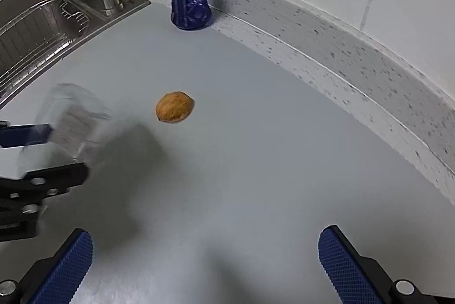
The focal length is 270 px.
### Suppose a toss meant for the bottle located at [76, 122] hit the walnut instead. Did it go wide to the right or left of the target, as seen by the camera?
right

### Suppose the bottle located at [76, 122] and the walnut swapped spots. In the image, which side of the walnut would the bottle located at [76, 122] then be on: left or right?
right

